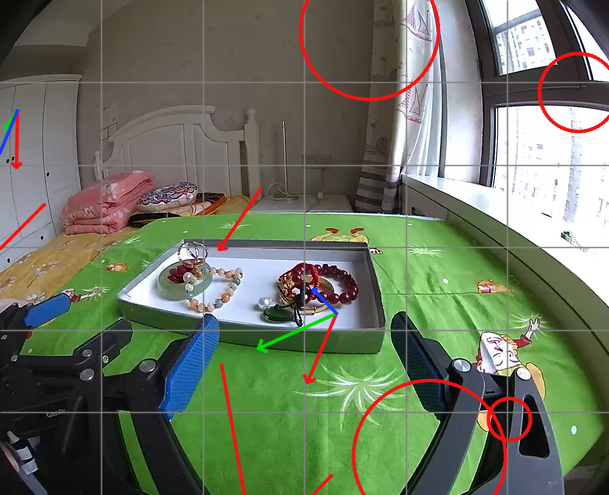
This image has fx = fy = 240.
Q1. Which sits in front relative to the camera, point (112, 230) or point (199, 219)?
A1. Point (199, 219)

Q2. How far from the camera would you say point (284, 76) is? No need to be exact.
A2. Approximately 119 cm

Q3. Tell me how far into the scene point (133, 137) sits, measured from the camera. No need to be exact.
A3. Approximately 134 cm

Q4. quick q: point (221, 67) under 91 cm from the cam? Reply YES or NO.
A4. NO

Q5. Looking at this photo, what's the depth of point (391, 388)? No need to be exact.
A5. Approximately 16 cm

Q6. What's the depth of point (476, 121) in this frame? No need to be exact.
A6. Approximately 76 cm

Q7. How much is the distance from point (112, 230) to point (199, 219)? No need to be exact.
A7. Approximately 102 cm

